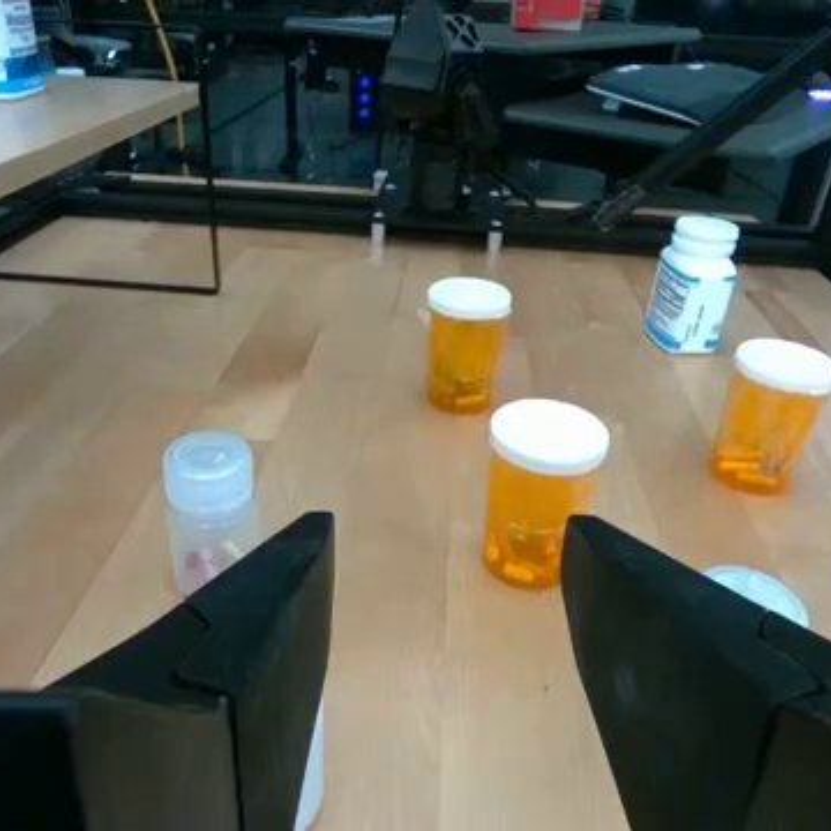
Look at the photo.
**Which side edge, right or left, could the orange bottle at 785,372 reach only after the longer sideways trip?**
left

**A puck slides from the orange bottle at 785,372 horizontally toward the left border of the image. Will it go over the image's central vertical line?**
yes

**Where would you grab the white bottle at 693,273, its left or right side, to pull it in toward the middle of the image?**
left

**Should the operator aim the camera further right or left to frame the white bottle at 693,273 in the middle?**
right

